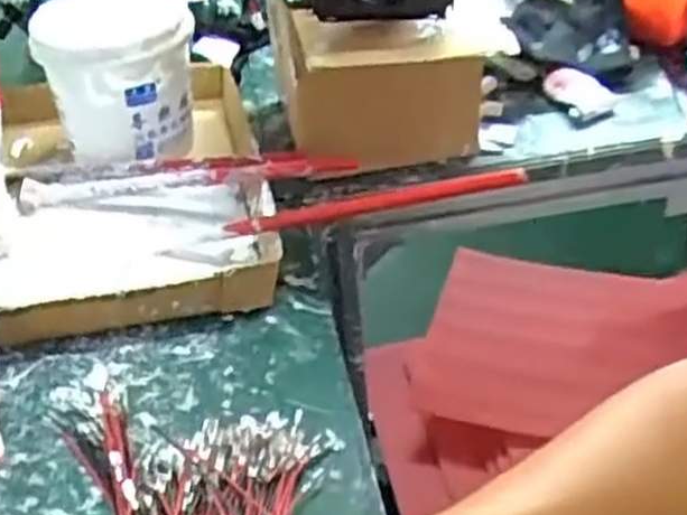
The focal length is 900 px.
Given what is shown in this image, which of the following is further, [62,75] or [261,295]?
[62,75]

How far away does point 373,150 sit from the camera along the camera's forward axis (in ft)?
2.242

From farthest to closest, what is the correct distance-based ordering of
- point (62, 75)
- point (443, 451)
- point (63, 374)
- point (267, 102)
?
point (443, 451)
point (267, 102)
point (62, 75)
point (63, 374)

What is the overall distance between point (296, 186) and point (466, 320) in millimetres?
507

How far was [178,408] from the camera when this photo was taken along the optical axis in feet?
1.731

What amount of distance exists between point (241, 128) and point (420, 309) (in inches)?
33.24

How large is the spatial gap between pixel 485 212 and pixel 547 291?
501 millimetres

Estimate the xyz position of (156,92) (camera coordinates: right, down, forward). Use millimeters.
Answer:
(-147, -130, 695)

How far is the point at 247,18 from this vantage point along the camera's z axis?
2.958ft

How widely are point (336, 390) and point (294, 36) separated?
0.257m

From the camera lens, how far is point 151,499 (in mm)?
462

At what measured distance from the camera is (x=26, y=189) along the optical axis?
0.702m

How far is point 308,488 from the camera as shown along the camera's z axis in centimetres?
47.1

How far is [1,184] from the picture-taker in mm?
701

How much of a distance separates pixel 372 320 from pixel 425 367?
0.466 meters

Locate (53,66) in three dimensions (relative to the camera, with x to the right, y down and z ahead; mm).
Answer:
(-224, -148, 675)

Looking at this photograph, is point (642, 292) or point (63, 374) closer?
point (63, 374)

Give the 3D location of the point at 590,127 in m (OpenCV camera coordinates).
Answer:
(0.194, -0.104, 0.725)

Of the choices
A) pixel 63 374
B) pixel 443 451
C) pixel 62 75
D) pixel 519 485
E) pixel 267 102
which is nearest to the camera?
pixel 519 485

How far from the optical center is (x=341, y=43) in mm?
594

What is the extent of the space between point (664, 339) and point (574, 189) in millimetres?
502

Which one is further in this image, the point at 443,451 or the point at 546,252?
the point at 546,252

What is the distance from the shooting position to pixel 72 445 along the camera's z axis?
0.506m
